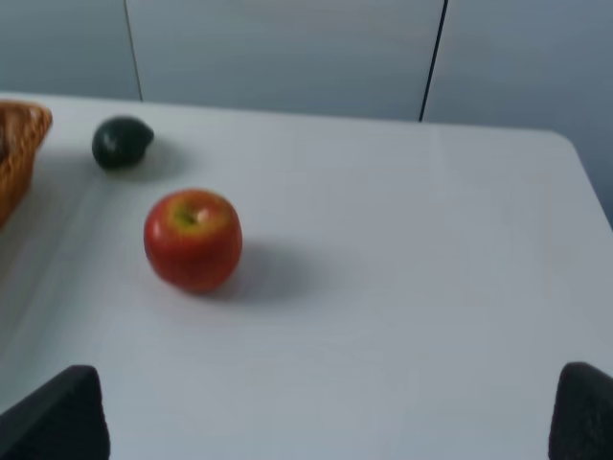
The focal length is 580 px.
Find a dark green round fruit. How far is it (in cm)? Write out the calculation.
Location: (121, 143)
Edges: (92, 143), (150, 143)
Apparent size = 150 - 92 = 58 px
Real size ≈ 5.7 cm
Distance = focal length × real size / apparent size = 580 × 5.7 / 58 = 57.0 cm
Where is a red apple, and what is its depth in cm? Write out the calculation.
Location: (192, 239)
Edges: (192, 189), (192, 292)
Apparent size = 292 - 189 = 103 px
Real size ≈ 8.4 cm
Distance = focal length × real size / apparent size = 580 × 8.4 / 103 = 47.3 cm
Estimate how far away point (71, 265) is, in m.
0.498
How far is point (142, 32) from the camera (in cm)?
83.9
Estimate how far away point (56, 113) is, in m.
0.660
